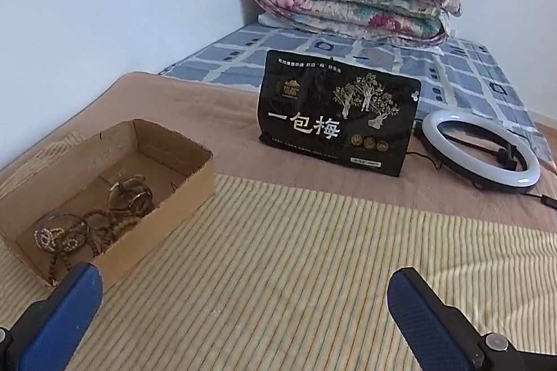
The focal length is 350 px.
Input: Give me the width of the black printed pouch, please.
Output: Approximately 0.149 m.
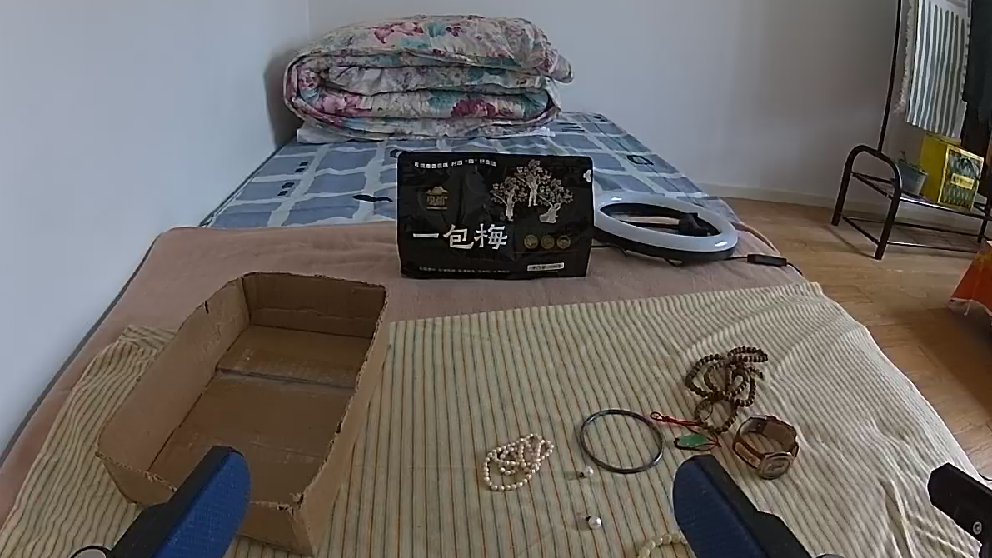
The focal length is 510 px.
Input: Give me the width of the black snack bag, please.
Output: Approximately 0.151 m.
